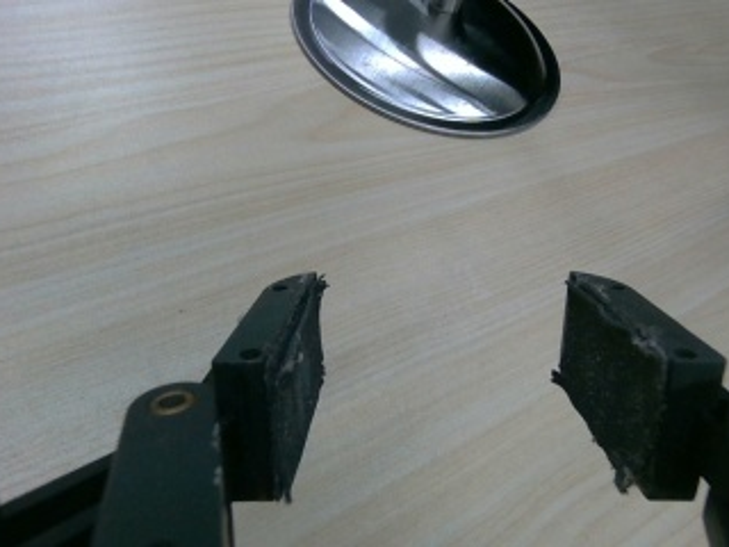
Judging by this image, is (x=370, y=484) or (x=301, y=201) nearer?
(x=370, y=484)

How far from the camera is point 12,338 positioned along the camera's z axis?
146 millimetres

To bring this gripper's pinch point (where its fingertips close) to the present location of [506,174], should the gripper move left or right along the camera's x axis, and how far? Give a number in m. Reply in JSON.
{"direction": "right", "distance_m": 0.047}

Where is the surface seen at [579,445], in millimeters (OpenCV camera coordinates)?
(74, 59, 163)

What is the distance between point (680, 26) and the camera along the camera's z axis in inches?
13.47

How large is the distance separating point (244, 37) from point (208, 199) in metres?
0.095

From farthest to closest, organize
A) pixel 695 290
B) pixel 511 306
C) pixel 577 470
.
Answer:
pixel 695 290 → pixel 511 306 → pixel 577 470

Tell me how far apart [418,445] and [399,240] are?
0.077 meters

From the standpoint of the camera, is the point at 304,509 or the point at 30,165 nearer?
the point at 304,509

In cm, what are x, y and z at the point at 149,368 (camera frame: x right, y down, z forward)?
(-6.2, 2.8, 14.9)

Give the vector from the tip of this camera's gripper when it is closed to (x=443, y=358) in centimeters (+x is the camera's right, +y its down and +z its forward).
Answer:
(0.9, 2.2, 5.7)

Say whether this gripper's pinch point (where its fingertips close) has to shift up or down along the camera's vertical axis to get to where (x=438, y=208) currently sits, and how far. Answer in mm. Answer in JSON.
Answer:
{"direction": "up", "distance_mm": 34}

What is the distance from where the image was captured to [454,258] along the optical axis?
192 millimetres

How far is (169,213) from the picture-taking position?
0.580 ft

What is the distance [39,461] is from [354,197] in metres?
0.129

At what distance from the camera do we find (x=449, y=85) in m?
0.241

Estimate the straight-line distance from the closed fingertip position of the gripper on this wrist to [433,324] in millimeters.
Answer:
64

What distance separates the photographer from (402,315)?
17.5 centimetres

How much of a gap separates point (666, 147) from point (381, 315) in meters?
0.203

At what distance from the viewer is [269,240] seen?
179 millimetres

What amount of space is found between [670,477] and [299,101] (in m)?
0.196

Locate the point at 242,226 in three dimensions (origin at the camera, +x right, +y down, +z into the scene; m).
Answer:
(-0.043, -0.017, 0.180)

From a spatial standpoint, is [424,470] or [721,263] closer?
[424,470]

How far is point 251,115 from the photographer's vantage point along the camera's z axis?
20.8 centimetres

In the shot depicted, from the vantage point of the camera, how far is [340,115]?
0.219m

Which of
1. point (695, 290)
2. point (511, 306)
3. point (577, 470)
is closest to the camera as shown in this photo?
point (577, 470)

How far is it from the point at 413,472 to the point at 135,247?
4.50 inches
